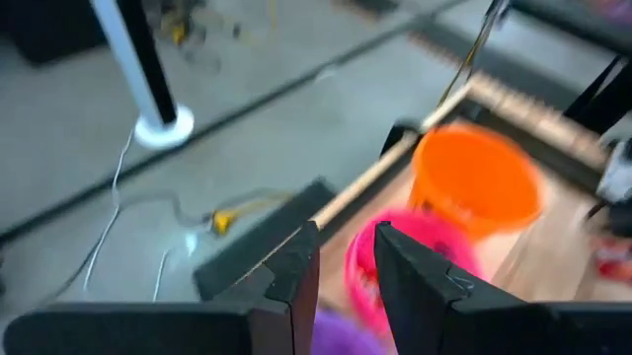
Ranking point (394, 134) and point (294, 29) by depth, the farther comes out as point (294, 29).
The depth at point (408, 54) is 238 cm.
Point (556, 86) is at a depth of 232 cm.
